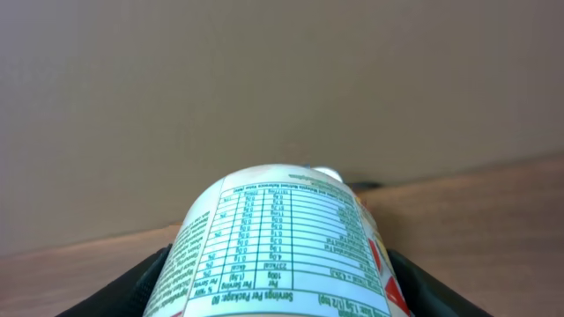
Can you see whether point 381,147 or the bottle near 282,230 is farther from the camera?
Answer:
Point 381,147
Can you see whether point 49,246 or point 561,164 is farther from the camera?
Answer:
Point 49,246
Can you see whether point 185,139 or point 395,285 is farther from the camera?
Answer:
Point 185,139
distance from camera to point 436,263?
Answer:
26.7 cm
